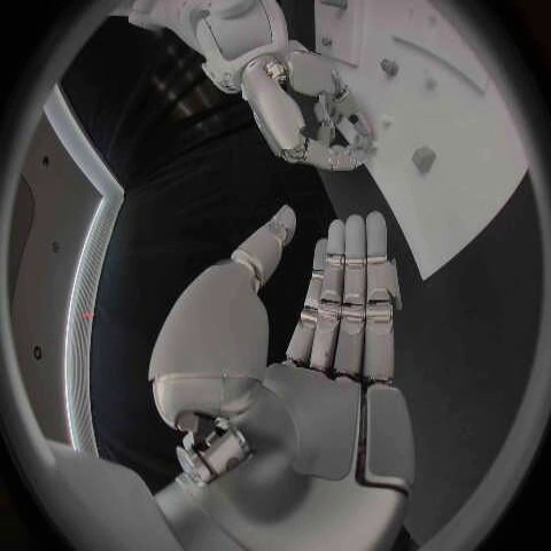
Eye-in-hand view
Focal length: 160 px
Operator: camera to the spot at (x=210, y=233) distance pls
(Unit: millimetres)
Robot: Approx. 806 millimetres.
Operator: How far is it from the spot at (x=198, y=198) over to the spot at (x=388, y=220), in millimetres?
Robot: Approx. 1085 millimetres.
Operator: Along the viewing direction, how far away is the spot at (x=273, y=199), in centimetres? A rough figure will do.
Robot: Approx. 87 centimetres.
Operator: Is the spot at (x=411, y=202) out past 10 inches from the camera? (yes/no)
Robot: No.
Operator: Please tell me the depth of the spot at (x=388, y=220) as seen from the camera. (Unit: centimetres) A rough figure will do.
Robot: Approx. 20 centimetres.
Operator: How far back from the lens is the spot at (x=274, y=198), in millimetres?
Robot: Approx. 873 millimetres.
